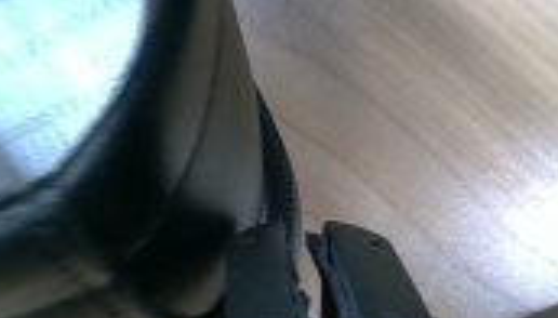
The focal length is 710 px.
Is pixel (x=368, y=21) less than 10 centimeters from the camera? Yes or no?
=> No
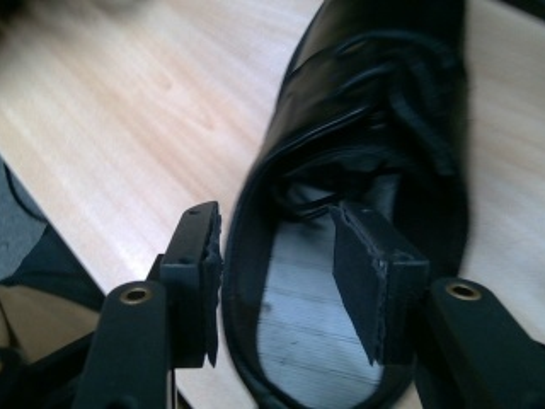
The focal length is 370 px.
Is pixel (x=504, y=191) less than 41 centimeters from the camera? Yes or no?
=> Yes
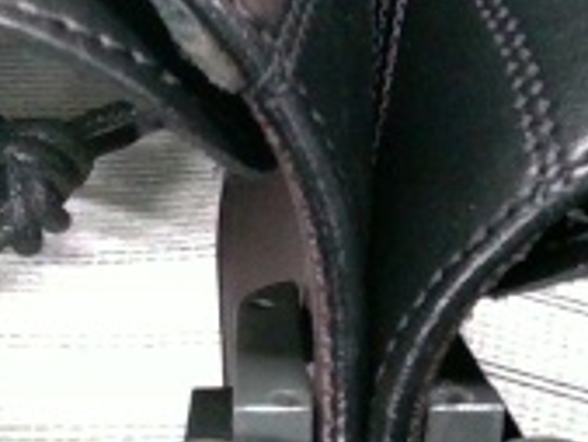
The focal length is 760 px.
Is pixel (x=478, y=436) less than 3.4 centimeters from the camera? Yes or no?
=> No
